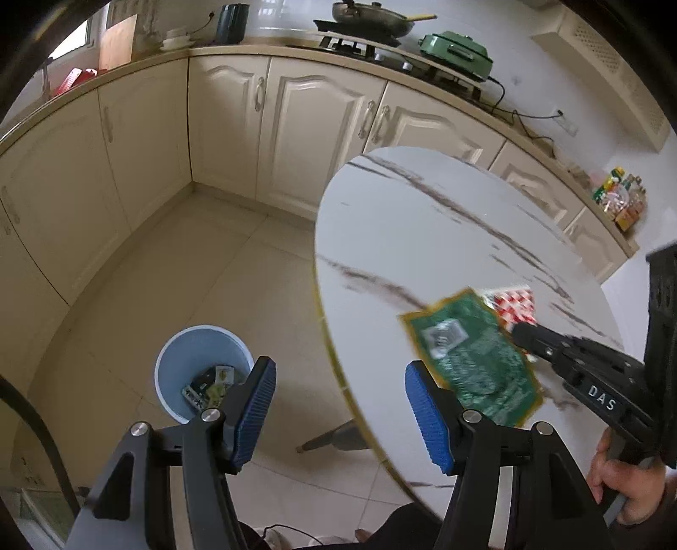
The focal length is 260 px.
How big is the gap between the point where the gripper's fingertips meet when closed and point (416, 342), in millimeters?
73

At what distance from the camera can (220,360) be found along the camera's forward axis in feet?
2.32

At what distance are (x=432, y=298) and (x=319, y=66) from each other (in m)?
0.82

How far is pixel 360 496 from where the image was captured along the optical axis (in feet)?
2.15

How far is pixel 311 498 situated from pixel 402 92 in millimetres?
1214

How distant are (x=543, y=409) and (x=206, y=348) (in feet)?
2.39

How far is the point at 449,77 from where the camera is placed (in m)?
0.71

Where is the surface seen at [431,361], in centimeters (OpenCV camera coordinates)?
(6.2, 4.5, 17.6)

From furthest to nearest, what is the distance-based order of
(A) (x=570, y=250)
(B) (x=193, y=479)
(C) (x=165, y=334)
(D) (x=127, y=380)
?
(C) (x=165, y=334), (D) (x=127, y=380), (A) (x=570, y=250), (B) (x=193, y=479)

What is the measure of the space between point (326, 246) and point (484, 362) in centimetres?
15.6

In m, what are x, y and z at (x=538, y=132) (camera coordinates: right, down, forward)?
(0.974, -0.816, 0.877)

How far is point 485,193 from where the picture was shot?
373mm

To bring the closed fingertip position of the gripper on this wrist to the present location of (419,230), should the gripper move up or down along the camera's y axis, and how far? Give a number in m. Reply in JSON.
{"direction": "up", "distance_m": 0.100}

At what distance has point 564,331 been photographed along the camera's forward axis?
23.9 cm

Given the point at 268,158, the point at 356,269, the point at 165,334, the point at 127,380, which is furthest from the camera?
the point at 268,158

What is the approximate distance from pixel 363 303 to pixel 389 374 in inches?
2.09

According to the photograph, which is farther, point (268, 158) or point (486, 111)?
point (268, 158)

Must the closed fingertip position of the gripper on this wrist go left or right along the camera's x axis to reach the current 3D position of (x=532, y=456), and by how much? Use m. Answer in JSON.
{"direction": "right", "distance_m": 0.059}

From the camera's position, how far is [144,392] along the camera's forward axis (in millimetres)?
649

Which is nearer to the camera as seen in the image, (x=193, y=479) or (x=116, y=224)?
(x=193, y=479)

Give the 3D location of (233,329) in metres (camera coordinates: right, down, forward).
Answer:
(-0.366, 0.109, 0.865)

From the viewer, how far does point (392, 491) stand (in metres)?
0.68

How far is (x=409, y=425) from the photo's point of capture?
0.15 metres

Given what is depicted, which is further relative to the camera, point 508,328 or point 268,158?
point 268,158

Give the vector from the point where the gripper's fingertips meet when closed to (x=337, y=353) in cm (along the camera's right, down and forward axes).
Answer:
(-0.2, 0.0, 3.4)

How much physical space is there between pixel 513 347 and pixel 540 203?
833mm

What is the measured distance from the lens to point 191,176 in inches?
42.24
